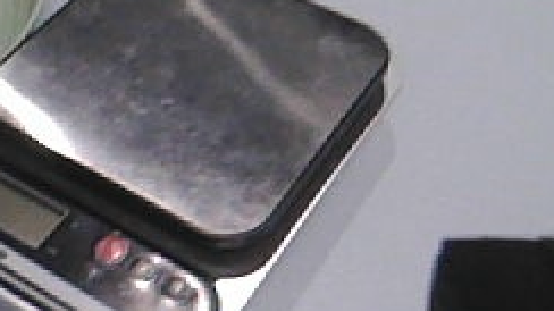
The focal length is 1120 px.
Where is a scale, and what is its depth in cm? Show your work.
Pixel: (141, 160)
Edges: (15, 52), (289, 238)
Apparent size = sqrt((289 - 15)**2 + (238 - 52)**2) = 331 px
True size ~ 13.9 cm
Depth = focal length * true size / apparent size = 1120 * 13.9 / 331 = 47.0 cm
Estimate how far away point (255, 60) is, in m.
0.471
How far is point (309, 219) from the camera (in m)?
0.453
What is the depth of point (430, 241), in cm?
44.5
